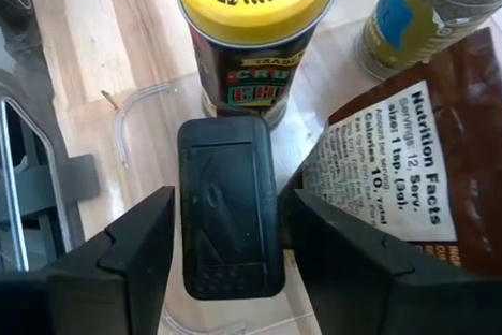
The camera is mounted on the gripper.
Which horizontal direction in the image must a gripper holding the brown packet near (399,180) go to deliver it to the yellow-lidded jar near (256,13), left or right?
left
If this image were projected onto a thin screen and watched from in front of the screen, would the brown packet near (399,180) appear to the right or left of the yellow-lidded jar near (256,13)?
right
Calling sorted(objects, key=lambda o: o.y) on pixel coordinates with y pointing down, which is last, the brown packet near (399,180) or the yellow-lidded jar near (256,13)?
the brown packet
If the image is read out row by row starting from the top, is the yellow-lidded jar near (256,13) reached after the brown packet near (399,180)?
no
